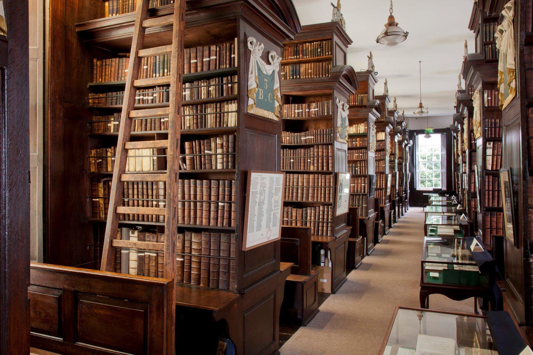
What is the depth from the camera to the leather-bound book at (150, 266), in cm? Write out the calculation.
Edge pixels: (151, 251), (150, 276)
Real size across the view ≈ 21.0 cm
Apparent size = sqrt((151 - 150)^2 + (276 - 251)^2) = 25 px
Focal length ≈ 390 px
Depth = focal length * real size / apparent size = 390 * 21.0 / 25 = 327.6 cm
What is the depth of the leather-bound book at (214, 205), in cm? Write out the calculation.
Edge pixels: (214, 180), (213, 225)
Real size across the view ≈ 37.0 cm
Apparent size = sqrt((214 - 213)^2 + (225 - 180)^2) = 45 px
Depth = focal length * real size / apparent size = 390 * 37.0 / 45 = 320.7 cm
